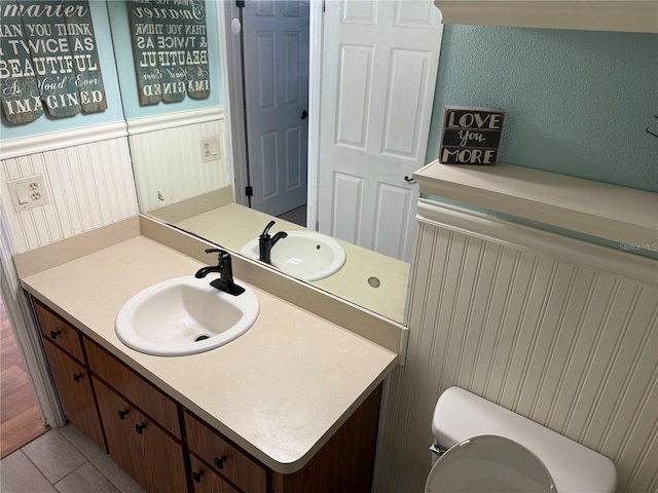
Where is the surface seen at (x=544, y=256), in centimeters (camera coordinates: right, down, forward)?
(46, 2, 100)

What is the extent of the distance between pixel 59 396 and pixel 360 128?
65.5 inches

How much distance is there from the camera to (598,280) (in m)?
0.96

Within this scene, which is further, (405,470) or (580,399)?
(405,470)

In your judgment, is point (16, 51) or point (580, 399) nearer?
point (580, 399)

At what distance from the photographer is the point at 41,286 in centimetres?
161

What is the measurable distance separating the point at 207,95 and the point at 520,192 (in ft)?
4.08

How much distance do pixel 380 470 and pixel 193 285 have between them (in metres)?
0.90

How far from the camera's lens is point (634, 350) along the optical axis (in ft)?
3.15

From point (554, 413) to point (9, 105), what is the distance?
5.87ft

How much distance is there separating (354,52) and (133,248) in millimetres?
1181

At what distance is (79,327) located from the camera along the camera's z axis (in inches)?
57.6

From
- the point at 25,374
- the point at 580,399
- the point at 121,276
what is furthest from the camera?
the point at 25,374

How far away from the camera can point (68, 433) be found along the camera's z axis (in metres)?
1.96

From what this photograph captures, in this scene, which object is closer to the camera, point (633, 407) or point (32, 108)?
point (633, 407)

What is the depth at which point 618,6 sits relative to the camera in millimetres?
694

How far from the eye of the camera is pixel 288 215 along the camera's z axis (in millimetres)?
1615

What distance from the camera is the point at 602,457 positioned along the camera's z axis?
1076mm

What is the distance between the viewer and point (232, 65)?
1594 mm

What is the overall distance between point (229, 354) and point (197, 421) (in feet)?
0.62

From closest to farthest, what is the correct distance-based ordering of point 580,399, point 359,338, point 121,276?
point 580,399 → point 359,338 → point 121,276

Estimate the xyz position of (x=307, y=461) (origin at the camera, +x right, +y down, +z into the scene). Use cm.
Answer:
(-5, 50, 107)

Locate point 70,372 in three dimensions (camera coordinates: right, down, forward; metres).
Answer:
(-0.95, 0.46, 1.71)
